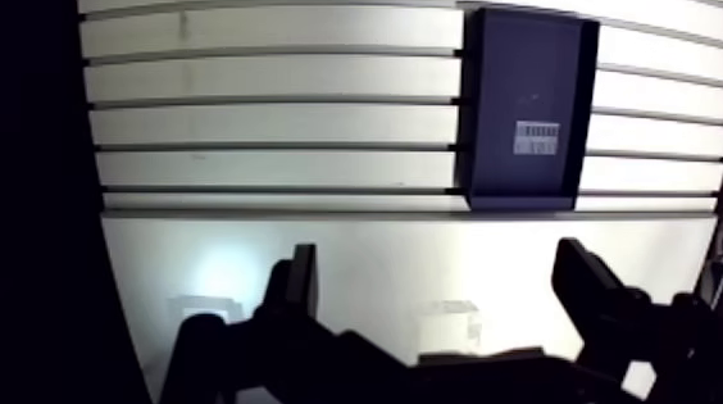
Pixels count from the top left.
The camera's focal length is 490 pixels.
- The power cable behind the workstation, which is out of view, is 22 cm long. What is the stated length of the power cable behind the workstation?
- The stated length of the power cable is 22 cm.
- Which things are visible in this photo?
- The view contains a dark shallow tray bearing a pale printed label, a pale surface with horizontal grooves, and black gripper fingers.
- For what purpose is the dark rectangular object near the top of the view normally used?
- Holding small items or parts
- Camera-to-table near (273, 117) range?
- 49.4 centimeters
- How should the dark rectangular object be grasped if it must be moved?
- It should be gripped gently by its raised side walls and kept level.
